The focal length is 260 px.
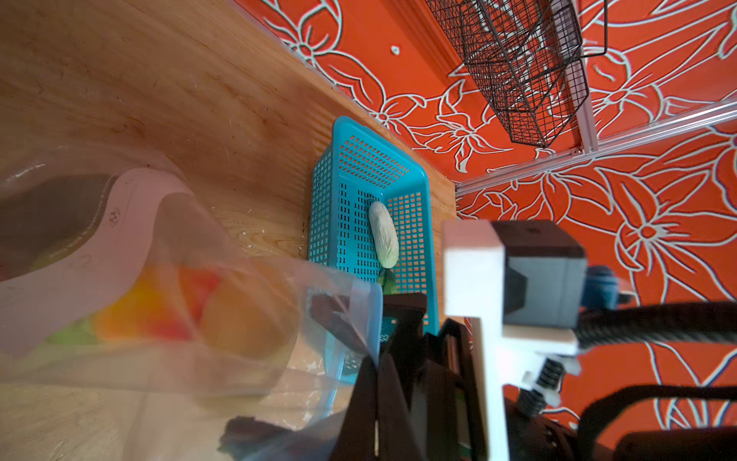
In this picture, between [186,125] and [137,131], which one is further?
[186,125]

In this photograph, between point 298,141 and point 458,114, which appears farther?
point 458,114

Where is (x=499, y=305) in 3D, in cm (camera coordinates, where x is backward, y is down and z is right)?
(-9.0, 2.7, 4.4)

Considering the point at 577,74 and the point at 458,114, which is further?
the point at 458,114

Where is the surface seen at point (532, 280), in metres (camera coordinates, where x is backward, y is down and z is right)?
(-0.085, 0.018, 0.052)

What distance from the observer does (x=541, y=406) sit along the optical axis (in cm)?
12.7

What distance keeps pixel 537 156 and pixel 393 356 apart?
857 mm

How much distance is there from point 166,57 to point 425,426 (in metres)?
0.450

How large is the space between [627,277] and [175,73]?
0.982m

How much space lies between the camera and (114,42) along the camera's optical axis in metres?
0.290

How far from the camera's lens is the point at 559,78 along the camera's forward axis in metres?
0.522

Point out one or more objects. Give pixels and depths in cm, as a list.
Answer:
- white cucumber [384, 235]: 52.3 cm

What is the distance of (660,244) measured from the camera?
61.3 centimetres

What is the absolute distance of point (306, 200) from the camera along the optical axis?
445 millimetres

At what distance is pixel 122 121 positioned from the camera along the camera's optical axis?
0.284 meters

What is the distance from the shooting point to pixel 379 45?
1.632ft

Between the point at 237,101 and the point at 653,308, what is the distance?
0.467 metres

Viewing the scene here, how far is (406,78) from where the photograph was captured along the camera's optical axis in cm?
56.4
